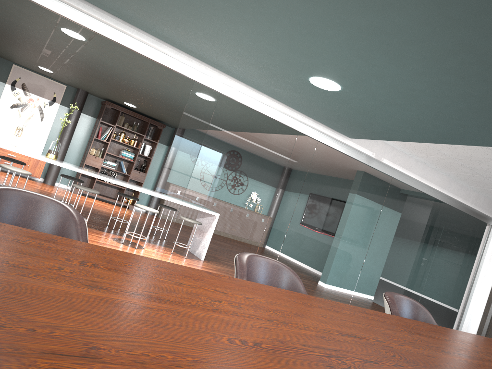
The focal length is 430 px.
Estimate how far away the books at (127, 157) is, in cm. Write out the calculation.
Edge pixels: (119, 155), (133, 159)
Actual size: about 31.1 cm
Size in the image = sqrt((133 - 119)^2 + (159 - 155)^2) = 15 px
Distance from the camera = focal length * actual size / size in the image = 430 * 31.1 / 15 = 891.5 cm
